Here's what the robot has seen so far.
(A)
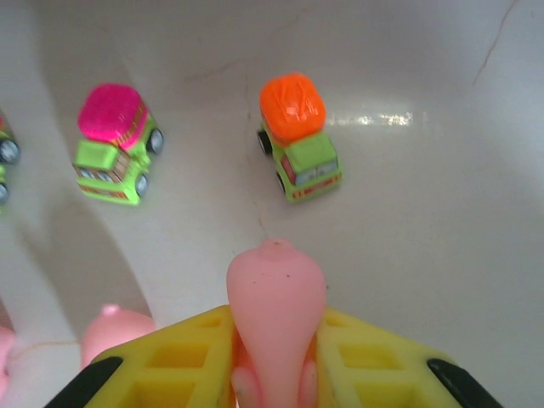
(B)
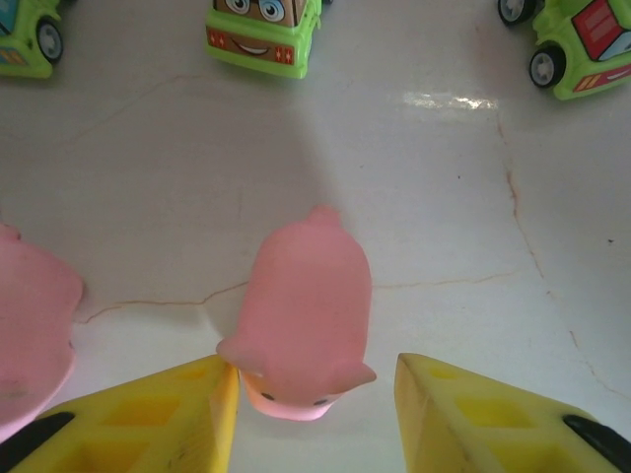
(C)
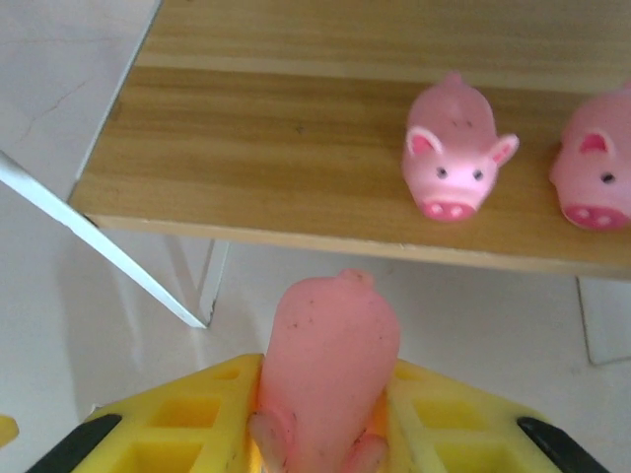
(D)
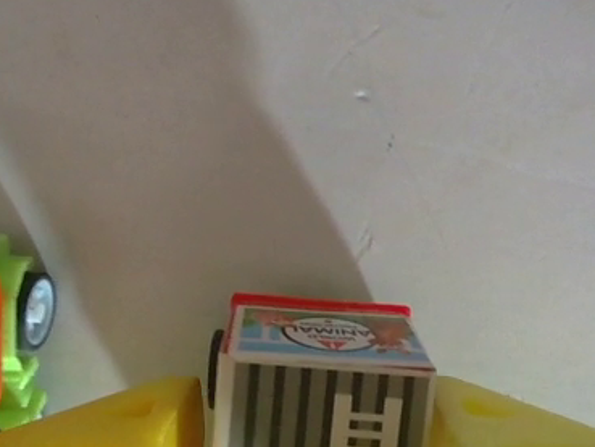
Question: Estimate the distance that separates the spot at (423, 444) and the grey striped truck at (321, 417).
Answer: ~0.013 m

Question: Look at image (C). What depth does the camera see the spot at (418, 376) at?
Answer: About 0.079 m.

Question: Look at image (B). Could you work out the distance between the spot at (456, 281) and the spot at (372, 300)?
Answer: I'd say 0.025 m.

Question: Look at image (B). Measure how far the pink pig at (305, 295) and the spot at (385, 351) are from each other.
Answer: My estimate is 0.032 m.

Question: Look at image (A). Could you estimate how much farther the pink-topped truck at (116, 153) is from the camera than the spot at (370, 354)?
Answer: 0.075 m more distance.

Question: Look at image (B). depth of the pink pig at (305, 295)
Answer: Somewhere near 0.088 m.

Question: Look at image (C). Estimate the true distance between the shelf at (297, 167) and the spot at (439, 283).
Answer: Around 0.187 m, point to point.

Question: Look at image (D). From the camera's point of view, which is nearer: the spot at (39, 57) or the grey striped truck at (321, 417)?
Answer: The grey striped truck at (321, 417) is closest.

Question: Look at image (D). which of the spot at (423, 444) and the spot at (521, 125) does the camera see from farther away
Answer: The spot at (521, 125) is the farther one.

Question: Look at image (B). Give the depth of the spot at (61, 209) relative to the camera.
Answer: I'd say 0.109 m.

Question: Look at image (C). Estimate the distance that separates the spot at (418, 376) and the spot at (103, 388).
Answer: It's about 0.269 m.

